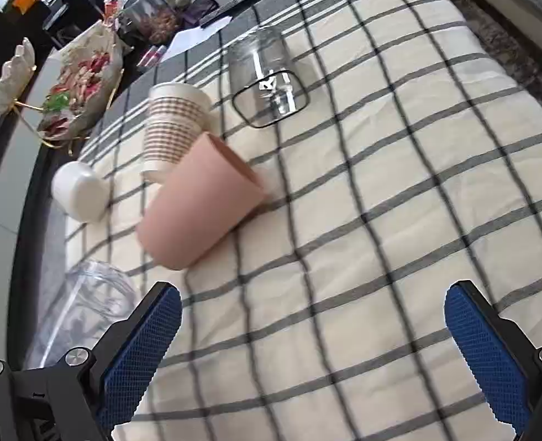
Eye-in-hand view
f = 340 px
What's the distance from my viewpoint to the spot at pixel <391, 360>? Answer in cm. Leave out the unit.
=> 20.1
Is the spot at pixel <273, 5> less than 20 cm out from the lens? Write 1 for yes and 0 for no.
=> 0
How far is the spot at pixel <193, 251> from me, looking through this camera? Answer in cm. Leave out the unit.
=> 27.7
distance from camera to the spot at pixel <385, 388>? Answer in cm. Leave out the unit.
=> 19.5
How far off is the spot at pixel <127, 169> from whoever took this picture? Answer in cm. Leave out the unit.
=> 41.5
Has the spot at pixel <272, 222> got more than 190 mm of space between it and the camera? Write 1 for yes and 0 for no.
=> 1
